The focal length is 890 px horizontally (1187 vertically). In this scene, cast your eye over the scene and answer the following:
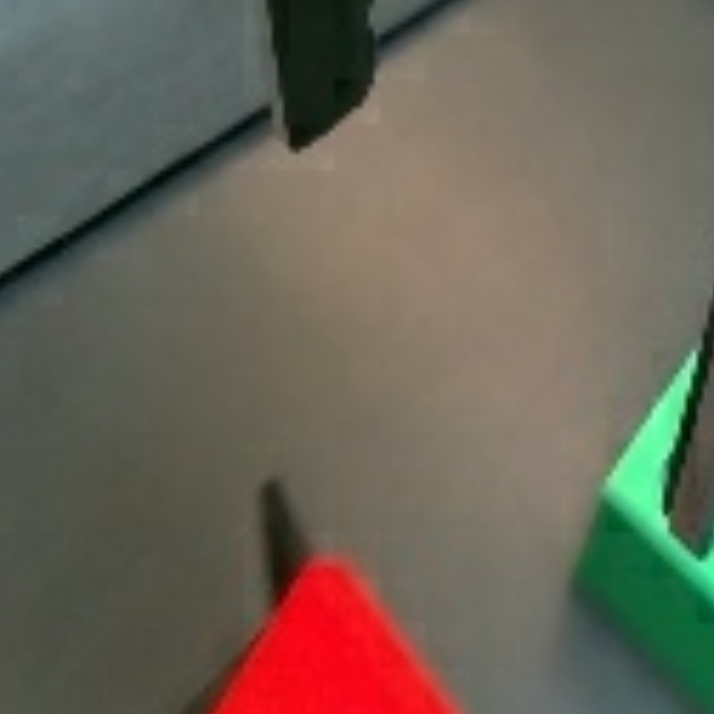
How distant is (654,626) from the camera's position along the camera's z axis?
31.0cm

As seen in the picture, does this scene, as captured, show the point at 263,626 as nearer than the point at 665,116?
Yes

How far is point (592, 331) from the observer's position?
39.5 centimetres

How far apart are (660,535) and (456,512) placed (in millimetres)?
87

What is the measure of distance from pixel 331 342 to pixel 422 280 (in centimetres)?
4.9

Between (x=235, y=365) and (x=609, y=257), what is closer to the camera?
(x=235, y=365)

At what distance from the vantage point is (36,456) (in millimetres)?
357

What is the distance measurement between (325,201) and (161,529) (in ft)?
0.477

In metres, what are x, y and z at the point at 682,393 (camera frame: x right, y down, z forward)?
(0.121, 0.010, 0.317)

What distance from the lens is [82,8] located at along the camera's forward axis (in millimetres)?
406

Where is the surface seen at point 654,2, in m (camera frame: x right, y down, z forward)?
(0.173, -0.155, 0.509)

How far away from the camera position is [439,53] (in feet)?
1.569

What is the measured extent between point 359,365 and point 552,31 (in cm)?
20.6

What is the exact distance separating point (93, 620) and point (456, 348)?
169 mm

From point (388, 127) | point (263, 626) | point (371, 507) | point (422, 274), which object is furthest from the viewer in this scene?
point (388, 127)

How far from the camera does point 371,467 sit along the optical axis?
0.359 m

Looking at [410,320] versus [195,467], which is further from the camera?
[410,320]

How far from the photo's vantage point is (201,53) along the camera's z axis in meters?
0.429

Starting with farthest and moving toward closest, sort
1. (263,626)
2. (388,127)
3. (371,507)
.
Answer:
1. (388,127)
2. (371,507)
3. (263,626)

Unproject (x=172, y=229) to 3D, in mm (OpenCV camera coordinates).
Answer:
(-82, -42, 413)

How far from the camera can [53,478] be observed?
353 millimetres

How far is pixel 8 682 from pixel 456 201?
0.813 feet

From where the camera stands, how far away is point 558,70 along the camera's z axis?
0.476 m
